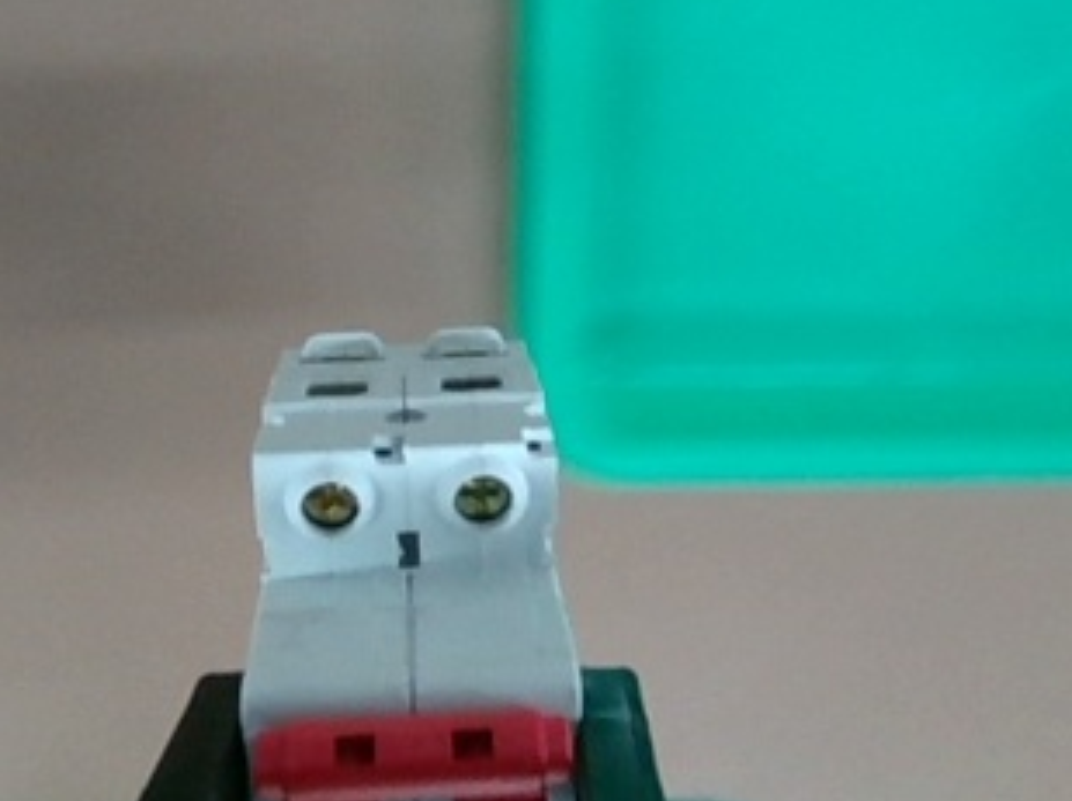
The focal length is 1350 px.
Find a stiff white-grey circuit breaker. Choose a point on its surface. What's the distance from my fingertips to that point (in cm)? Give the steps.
Where the fingertips would meet: pixel (416, 740), depth ~ 16.4 cm
Stiff white-grey circuit breaker: pixel (407, 681), depth ~ 14.0 cm
Ahead = object depth - fingertip depth = 14.0 - 16.4 = -2.4 cm
Right of the fingertips ~ 0.1 cm
Down from the fingertips ~ -1.5 cm
Distance = sqrt(ahead**2 + right**2 + down**2) = sqrt((-2.4)**2 + 0.1**2 + (-1.5)**2) = 2.8 cm
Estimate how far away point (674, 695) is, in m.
0.536
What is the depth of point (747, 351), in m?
0.465
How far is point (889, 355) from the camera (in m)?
0.468
